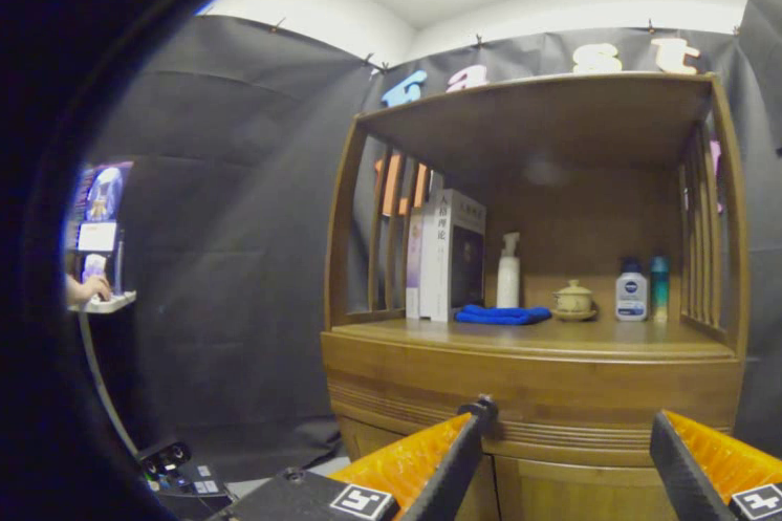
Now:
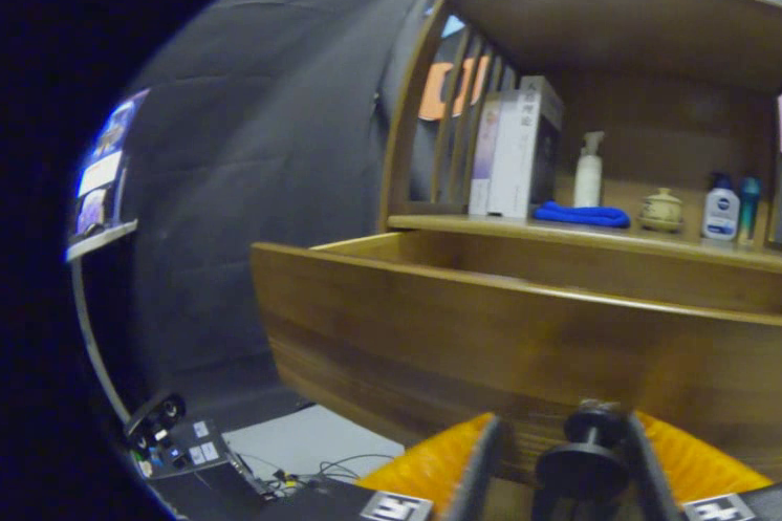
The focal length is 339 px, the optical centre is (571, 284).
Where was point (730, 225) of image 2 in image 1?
[639, 306]
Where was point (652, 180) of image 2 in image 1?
[568, 271]
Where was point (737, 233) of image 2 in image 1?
[649, 312]
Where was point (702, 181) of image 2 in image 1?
[616, 265]
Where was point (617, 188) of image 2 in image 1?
[537, 282]
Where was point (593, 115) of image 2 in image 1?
[512, 213]
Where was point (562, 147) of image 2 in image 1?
[486, 248]
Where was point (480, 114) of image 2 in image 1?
[408, 228]
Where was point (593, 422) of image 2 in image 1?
hidden
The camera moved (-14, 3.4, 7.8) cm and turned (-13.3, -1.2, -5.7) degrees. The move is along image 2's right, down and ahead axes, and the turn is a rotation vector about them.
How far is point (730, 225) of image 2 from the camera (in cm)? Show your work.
Match in image 1: (639, 306)
Lens distortion: too large to triangulate
Estimated depth ≈ 55.4 cm
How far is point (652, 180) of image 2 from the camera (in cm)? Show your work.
Match in image 1: (568, 271)
Lens distortion: too large to triangulate
Estimated depth ≈ 60.5 cm
